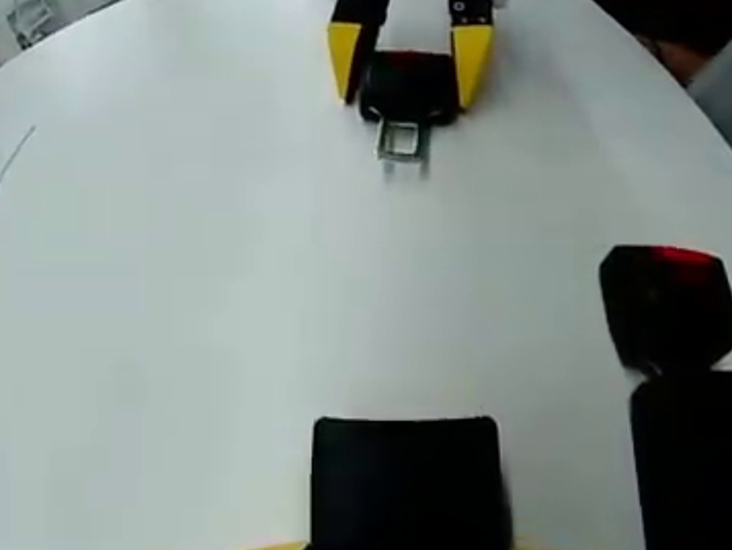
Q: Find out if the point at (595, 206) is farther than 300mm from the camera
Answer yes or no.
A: no
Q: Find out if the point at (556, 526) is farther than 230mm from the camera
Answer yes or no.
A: no
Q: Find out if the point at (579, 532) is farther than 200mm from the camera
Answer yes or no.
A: no
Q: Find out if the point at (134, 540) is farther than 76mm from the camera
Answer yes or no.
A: yes
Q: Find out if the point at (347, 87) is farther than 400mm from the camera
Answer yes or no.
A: no
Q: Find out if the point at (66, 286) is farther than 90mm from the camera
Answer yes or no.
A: yes
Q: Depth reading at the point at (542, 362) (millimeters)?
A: 145mm
